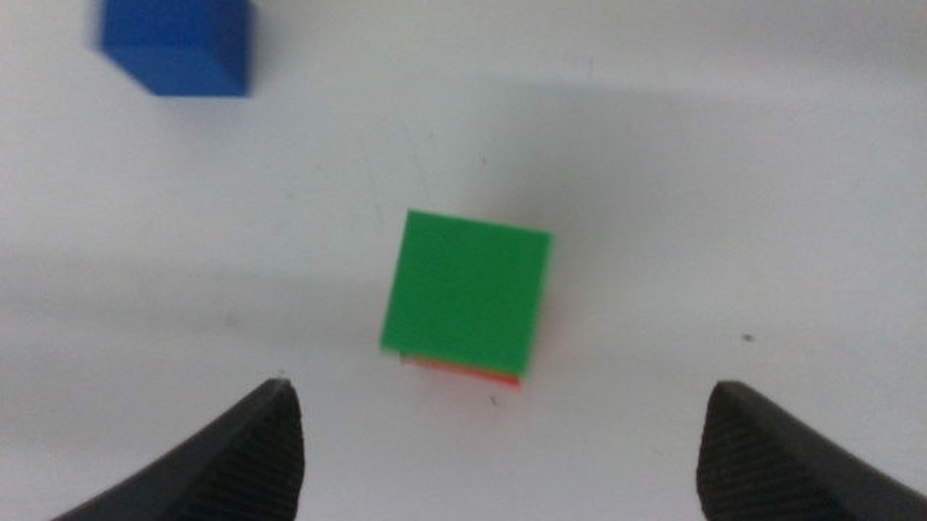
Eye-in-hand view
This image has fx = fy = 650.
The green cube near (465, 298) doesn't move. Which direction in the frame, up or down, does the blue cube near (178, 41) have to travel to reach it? down
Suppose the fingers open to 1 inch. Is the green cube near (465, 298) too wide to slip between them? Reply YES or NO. YES
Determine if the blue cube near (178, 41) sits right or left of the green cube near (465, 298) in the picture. left
